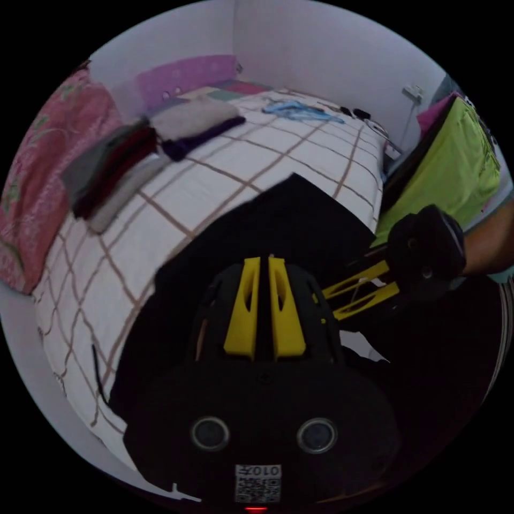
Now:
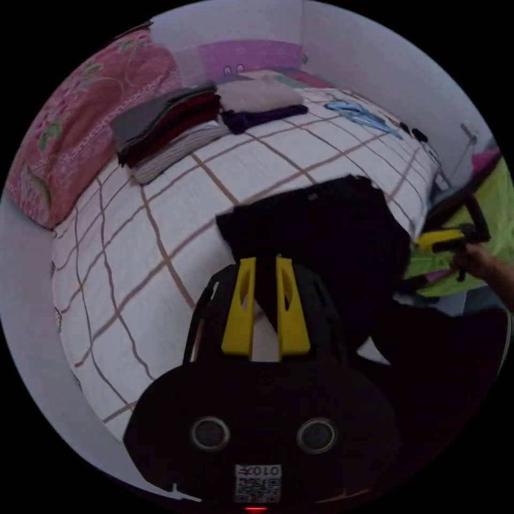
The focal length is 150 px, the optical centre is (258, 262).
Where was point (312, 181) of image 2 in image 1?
[258, 191]
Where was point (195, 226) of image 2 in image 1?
[154, 265]
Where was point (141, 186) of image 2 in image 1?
[99, 235]
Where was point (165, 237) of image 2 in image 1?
[131, 283]
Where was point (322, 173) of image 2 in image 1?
[266, 180]
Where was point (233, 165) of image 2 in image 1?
[179, 195]
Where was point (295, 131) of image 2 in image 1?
[235, 144]
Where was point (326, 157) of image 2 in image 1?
[269, 163]
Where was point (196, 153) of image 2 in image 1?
[143, 190]
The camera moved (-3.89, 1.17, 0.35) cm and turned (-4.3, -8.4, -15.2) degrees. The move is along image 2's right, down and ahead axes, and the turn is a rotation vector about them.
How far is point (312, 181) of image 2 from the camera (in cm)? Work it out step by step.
In image 1: (258, 191)
Lens distortion: too large to triangulate
Estimated depth ≈ 36.3 cm
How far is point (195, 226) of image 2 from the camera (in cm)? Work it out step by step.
In image 1: (154, 265)
Lens distortion: too large to triangulate
Estimated depth ≈ 33.4 cm
